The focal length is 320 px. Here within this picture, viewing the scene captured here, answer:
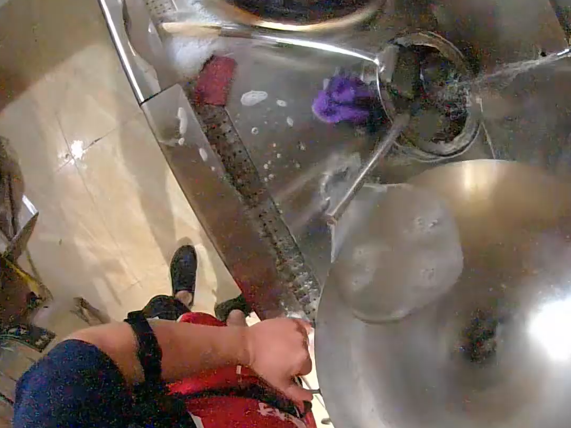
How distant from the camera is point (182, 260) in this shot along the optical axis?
124.5cm

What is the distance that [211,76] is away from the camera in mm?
561

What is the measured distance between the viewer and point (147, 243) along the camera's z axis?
1217 millimetres

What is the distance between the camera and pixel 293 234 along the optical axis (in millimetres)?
627

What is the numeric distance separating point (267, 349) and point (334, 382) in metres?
0.169

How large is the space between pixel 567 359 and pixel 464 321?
22.6 centimetres

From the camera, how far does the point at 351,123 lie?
61.1 cm

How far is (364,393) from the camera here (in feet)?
1.550

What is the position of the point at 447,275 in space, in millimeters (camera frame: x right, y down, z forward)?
(305, 113, 551)

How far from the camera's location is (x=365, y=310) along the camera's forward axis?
0.528 meters

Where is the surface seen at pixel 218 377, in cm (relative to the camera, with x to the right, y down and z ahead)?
(-8.5, 19.0, 34.3)

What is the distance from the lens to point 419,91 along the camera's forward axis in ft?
2.000

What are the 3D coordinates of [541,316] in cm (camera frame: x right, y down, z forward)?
(46.3, 17.9, 43.3)

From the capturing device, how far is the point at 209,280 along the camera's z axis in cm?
127.7

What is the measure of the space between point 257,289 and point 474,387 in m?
0.446
